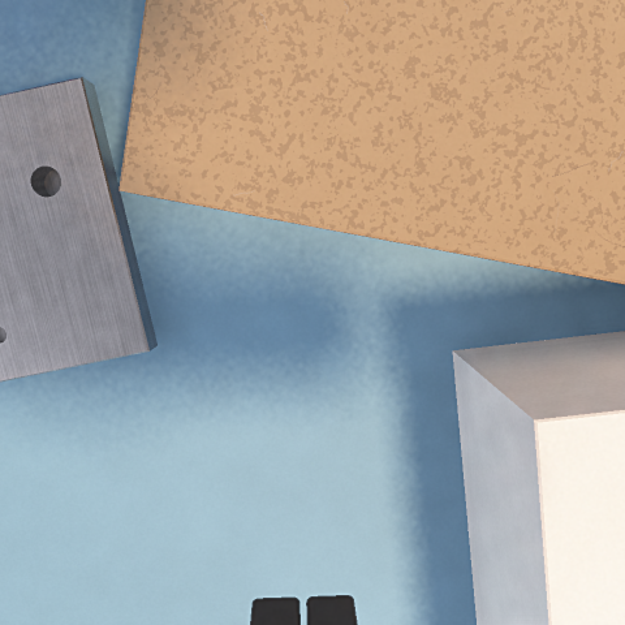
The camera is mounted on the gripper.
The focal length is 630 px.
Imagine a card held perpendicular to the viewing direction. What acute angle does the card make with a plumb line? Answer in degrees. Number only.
83

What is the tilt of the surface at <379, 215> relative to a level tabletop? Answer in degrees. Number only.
0

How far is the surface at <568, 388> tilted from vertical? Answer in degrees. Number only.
0

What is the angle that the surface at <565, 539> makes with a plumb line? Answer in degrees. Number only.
90

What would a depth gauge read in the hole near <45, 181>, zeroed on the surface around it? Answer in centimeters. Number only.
1.0

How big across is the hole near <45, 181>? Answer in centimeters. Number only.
0.9

